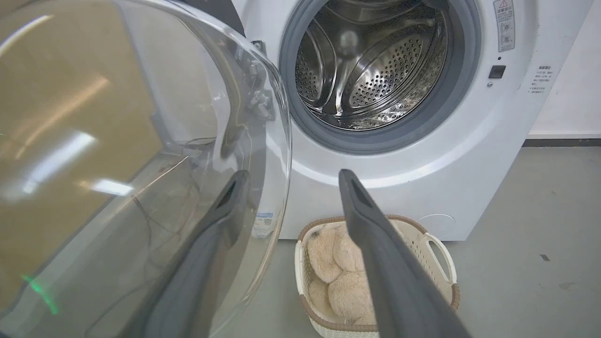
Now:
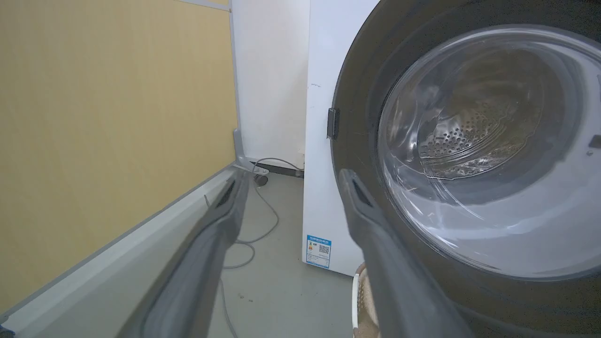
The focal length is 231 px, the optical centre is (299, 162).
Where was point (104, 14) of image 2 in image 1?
out of view
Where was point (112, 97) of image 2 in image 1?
out of view
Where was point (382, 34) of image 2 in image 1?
out of view
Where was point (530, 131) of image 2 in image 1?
[439, 67]
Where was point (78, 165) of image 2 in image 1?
out of view
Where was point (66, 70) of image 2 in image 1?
out of view
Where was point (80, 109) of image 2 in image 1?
out of view
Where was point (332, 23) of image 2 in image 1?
out of view
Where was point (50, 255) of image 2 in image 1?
out of view
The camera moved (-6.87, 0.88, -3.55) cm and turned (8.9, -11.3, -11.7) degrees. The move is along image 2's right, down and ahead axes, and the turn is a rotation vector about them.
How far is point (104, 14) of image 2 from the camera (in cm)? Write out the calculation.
Same point in image 1: out of view, so can't triangulate
Estimated depth ≈ 54.6 cm
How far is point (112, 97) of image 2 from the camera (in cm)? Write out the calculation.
Same point in image 1: out of view, so can't triangulate
Estimated depth ≈ 61.2 cm
